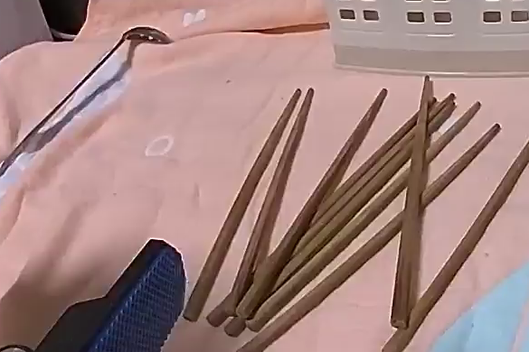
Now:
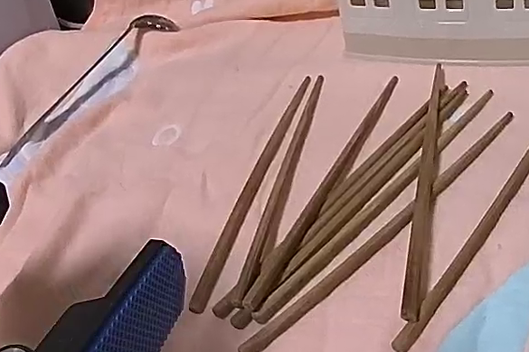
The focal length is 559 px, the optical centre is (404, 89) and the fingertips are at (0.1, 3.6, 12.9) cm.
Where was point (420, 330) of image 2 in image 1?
[409, 337]
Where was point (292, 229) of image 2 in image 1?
[284, 239]
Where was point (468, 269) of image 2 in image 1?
[457, 276]
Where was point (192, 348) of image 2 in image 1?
out of view
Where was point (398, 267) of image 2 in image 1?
[388, 275]
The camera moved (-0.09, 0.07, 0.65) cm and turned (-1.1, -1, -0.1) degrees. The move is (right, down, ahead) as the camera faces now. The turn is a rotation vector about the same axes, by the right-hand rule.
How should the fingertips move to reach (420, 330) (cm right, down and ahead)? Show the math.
Match in image 1: (409, 337)
Lens distortion: too large to triangulate
Depth ≈ 24.8 cm
Right of the camera ≈ 0.8 cm
Down from the camera ≈ 11.5 cm
From the fingertips = (right, down, depth) - fingertips = (0.8, 11.5, 24.8) - (0.1, 3.6, 12.9) = (0.7, 7.9, 11.9) cm
If I closed now, would that point be between the fingertips? no
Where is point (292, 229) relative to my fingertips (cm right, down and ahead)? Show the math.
Match in image 1: (284, 239)
Lens distortion: small
Corrected for the turn = (284, 239) rotated by (1.1, 1, 0.1) degrees = (294, 227)
Shift in x = 294 - 292 = 2 px, too small to triangulate
Depth ≈ 30.5 cm
Right of the camera ≈ -6.3 cm
Down from the camera ≈ 8.0 cm
From the fingertips = (right, down, depth) - fingertips = (-6.3, 8.0, 30.5) - (0.1, 3.6, 12.9) = (-6.4, 4.4, 17.6) cm
If I closed now, would that point be between the fingertips? no
